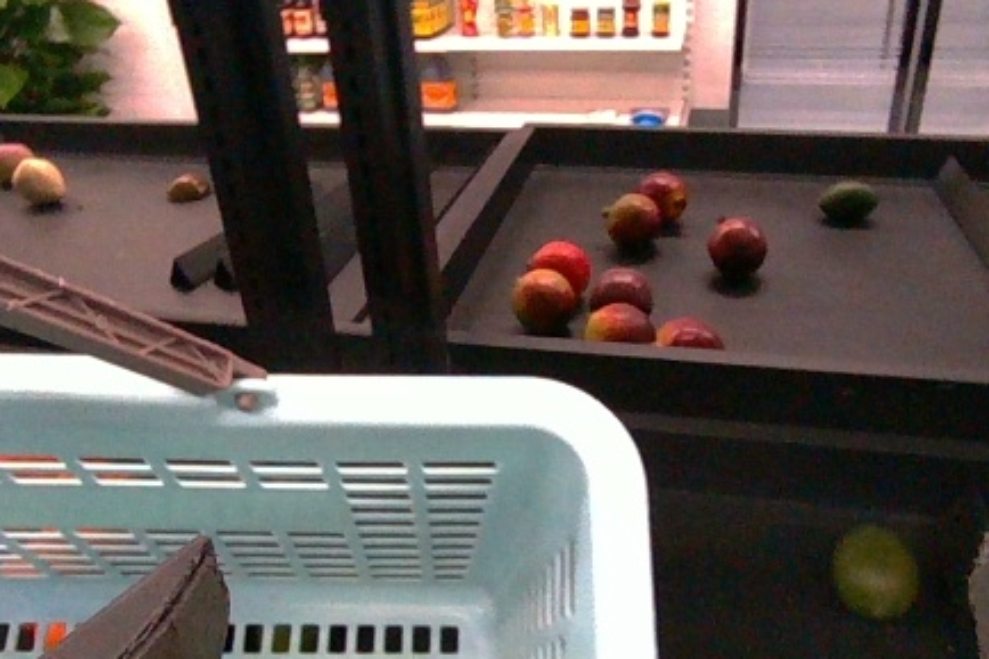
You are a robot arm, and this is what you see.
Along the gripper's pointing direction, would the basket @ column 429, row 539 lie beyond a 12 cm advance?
yes
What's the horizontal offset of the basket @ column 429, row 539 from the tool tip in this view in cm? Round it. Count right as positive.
-4
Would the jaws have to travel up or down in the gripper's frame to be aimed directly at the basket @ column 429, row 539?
down
